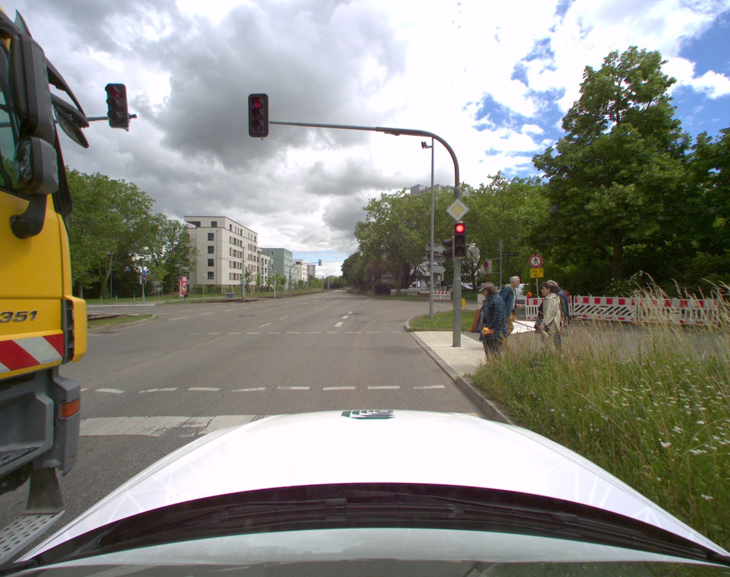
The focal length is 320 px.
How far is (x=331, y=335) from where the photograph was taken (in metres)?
10.3

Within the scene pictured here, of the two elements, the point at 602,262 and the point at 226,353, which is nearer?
the point at 226,353

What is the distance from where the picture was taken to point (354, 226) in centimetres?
4418

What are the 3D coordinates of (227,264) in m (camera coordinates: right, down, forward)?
(-32.36, -5.45, 74.51)

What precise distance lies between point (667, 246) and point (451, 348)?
47.4 feet

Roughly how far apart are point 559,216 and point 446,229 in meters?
24.3

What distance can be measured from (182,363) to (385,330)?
262 inches

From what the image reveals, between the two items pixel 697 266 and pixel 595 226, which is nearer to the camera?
pixel 697 266

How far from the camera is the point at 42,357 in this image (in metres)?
1.64

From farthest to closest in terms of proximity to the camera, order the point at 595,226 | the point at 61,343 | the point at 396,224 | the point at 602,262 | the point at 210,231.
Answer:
the point at 210,231
the point at 396,224
the point at 602,262
the point at 595,226
the point at 61,343

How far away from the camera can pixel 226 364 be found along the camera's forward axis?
6.62 metres

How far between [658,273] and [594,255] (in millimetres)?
3912

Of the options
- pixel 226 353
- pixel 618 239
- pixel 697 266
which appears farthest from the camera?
pixel 618 239

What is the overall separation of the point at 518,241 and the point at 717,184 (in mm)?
7217

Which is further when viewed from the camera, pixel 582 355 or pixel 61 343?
pixel 582 355

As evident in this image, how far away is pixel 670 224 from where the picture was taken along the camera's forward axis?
42.6 feet

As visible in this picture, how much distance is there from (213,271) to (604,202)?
73053 mm

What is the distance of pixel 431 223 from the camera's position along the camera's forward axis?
557 inches

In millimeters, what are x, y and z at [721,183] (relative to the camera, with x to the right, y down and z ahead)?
(12574, -3657, 11372)

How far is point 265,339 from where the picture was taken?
9.87 meters

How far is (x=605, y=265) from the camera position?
18412 millimetres

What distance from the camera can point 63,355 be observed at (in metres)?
1.79

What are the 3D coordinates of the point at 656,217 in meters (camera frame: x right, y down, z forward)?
(11.39, -2.74, 12.59)
